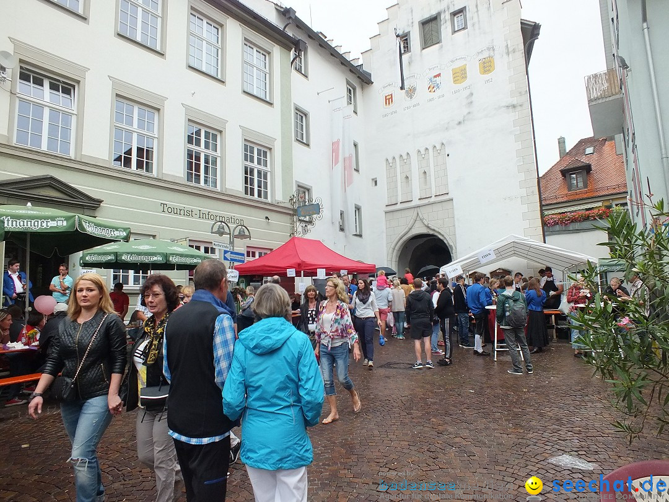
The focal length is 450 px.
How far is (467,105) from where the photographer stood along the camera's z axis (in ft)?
69.6

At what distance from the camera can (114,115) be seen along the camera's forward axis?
40.8 ft

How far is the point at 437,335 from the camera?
1085cm

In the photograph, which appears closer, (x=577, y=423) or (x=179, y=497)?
(x=179, y=497)

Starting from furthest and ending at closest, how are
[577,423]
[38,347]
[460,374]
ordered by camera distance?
[460,374] → [38,347] → [577,423]

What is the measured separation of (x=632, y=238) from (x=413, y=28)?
2347 cm

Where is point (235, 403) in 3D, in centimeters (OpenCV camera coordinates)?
(-55, 84, 248)

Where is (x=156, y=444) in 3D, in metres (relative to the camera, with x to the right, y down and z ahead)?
(-1.22, 1.32, 3.08)

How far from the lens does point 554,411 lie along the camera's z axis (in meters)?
5.68

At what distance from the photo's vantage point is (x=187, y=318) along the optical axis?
2707mm

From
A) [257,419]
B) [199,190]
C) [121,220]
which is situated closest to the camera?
[257,419]

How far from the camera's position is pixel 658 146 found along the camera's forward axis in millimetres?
8289

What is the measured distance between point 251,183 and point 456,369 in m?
11.0

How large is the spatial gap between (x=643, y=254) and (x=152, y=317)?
134 inches

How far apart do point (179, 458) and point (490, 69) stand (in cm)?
2201

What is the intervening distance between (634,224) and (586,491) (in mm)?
2171

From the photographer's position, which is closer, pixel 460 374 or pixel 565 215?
pixel 460 374

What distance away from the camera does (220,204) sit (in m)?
15.2

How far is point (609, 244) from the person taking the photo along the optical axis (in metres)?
2.94

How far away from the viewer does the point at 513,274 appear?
18.6 m

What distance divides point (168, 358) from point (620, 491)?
2460mm

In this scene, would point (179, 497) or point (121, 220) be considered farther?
point (121, 220)

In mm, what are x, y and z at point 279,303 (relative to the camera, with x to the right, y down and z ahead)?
(-333, 318, 2695)
